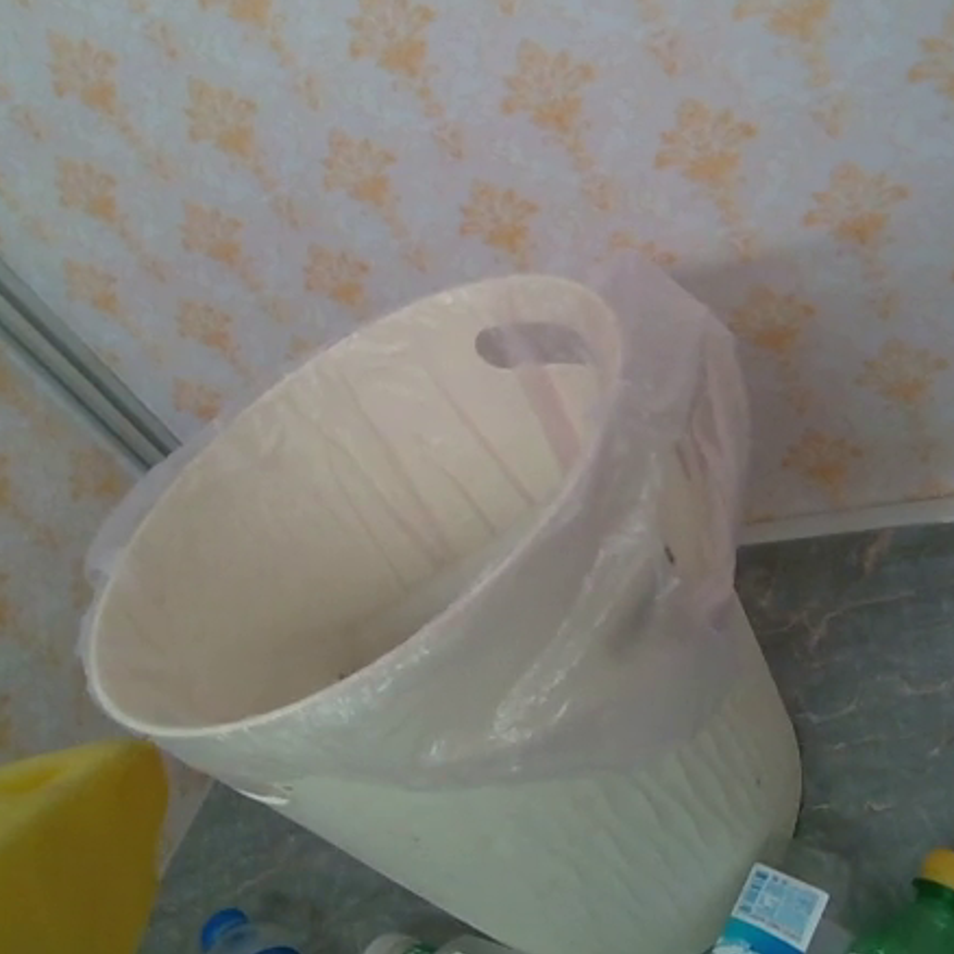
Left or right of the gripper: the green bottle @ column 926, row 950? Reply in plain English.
Hmm, right.
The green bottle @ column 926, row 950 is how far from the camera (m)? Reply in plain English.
Close to 0.357 m.
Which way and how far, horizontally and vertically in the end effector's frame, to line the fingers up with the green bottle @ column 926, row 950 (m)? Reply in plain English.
It's 0.140 m to the right and 0.269 m down in the gripper's frame.
